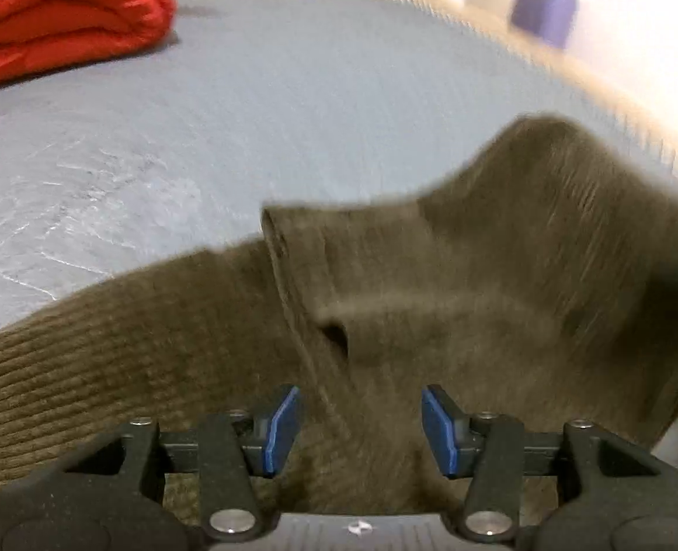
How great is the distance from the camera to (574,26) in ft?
3.46

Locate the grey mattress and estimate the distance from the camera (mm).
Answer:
(258, 92), 500 mm

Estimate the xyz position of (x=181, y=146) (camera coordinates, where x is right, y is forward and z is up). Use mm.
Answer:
(-154, 391, 125)

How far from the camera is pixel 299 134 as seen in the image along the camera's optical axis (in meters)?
0.43

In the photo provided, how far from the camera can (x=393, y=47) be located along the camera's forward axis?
72.3 cm

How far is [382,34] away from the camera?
0.79 meters

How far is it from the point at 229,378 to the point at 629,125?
2.740 feet

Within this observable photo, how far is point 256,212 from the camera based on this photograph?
32.9cm

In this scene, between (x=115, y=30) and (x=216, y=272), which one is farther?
(x=115, y=30)

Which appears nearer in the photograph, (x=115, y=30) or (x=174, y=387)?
(x=174, y=387)

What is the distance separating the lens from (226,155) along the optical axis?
38.7 cm

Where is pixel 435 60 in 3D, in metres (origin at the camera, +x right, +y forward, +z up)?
(0.168, 0.700, 0.388)

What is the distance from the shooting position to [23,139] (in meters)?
0.39

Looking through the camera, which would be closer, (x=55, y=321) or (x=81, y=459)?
(x=81, y=459)

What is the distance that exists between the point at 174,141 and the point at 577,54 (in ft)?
4.18

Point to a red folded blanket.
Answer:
(25, 16)

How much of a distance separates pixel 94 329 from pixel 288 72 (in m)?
0.50

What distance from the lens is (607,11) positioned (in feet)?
3.05

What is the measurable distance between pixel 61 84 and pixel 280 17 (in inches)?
19.89
